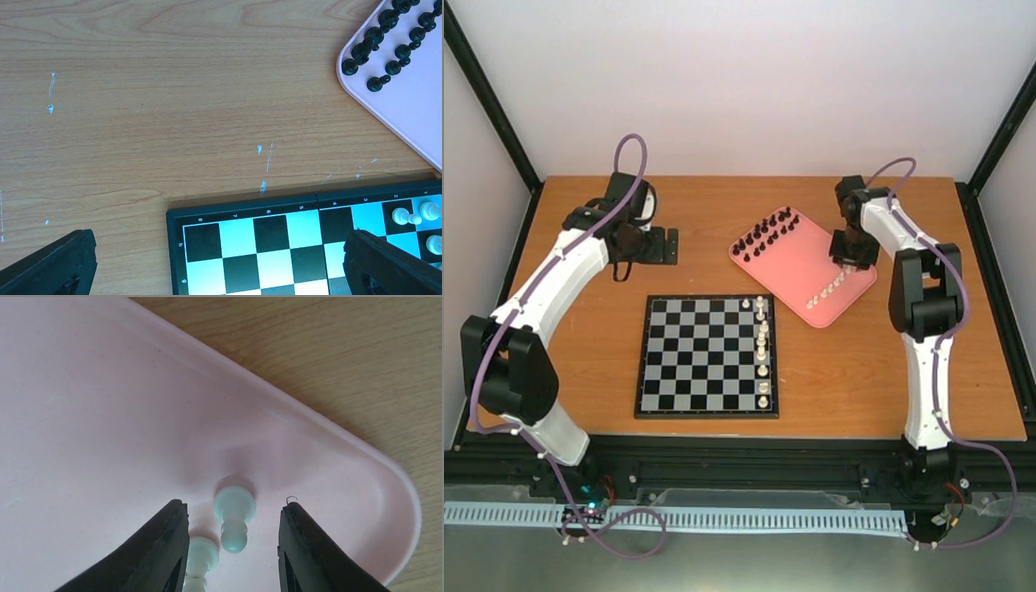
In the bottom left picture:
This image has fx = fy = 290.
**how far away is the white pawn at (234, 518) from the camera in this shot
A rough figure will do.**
Approximately 10 cm.

